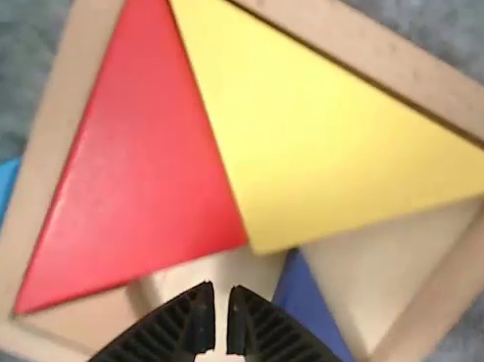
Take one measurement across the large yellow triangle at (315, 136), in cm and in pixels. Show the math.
Physical span ~ 4.8 cm
Edges: (252, 245), (352, 74)
Span in pixels = sqrt((352 - 252)**2 + (245 - 74)**2) = 198 px
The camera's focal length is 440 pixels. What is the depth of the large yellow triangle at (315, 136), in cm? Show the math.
Depth = focal length * physical span / span in pixels = 440 * 4.8 / 198 = 10.7 cm
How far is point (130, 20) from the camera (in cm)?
10.1
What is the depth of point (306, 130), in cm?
10.7
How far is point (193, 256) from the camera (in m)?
0.120
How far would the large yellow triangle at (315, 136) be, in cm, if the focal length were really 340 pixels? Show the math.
Depth = focal length * physical span / span in pixels = 340 * 4.8 / 198 = 8.2 cm
